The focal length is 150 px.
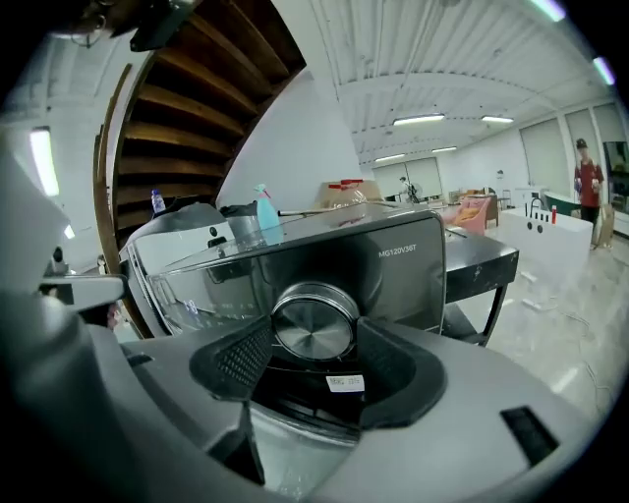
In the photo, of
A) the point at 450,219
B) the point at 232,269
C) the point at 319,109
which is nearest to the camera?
the point at 232,269

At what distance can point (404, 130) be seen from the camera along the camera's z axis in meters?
3.036

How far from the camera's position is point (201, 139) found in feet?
3.443

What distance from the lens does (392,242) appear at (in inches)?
3.56

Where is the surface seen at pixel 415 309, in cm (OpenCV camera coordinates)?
(7.8, 4.9, 9.7)

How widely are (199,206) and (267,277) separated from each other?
794 millimetres

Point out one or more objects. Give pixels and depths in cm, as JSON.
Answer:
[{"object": "round metal dial", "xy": [315, 317], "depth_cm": 10.4}, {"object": "washing machine", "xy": [403, 271], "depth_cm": 9.3}]

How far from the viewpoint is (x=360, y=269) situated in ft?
0.323

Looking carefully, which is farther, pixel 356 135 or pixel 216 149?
pixel 356 135

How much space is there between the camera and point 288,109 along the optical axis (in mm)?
1266

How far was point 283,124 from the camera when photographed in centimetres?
133.4

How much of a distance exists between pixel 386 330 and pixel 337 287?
0.046 m

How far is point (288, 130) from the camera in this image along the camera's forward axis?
1.358 meters

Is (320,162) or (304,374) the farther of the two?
(320,162)

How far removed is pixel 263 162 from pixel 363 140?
3.651m

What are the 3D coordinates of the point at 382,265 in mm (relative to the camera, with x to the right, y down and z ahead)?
(46, 12, 95)

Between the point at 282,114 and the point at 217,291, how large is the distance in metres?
1.910

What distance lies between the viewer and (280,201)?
1638 mm
